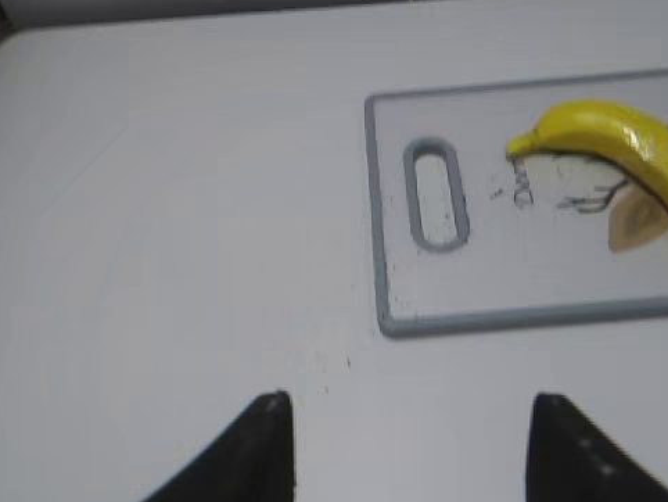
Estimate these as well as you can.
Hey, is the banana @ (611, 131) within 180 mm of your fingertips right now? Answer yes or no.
No
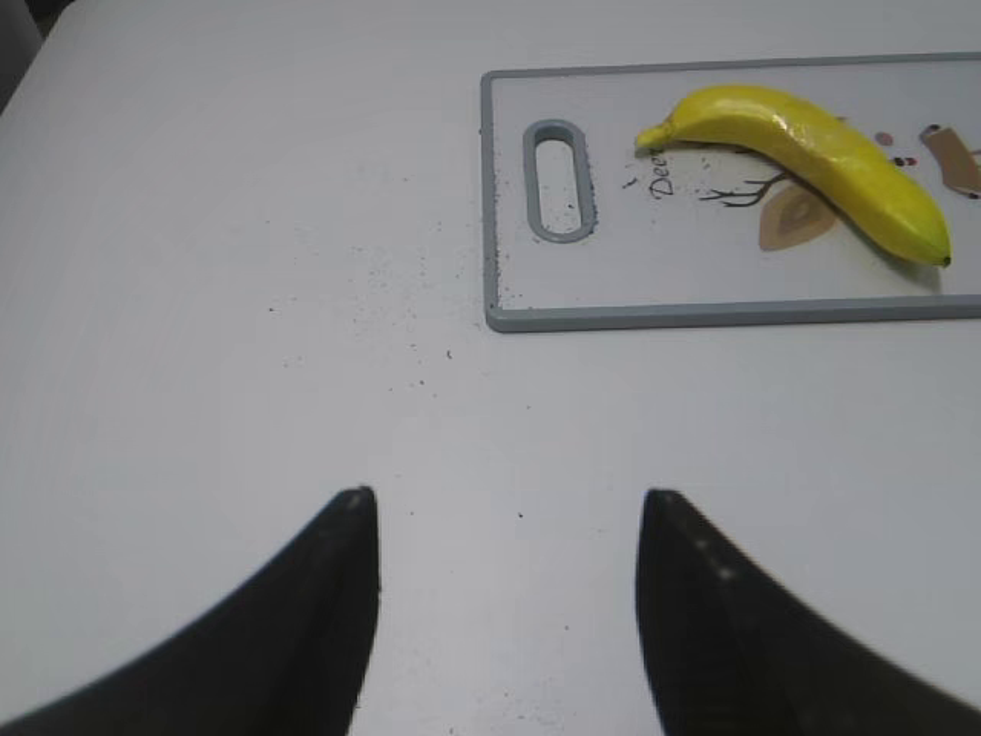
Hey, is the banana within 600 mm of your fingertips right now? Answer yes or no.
Yes
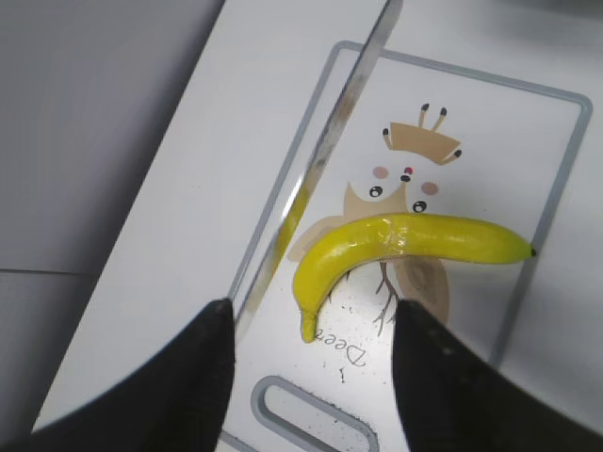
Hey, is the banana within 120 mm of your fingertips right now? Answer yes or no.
No
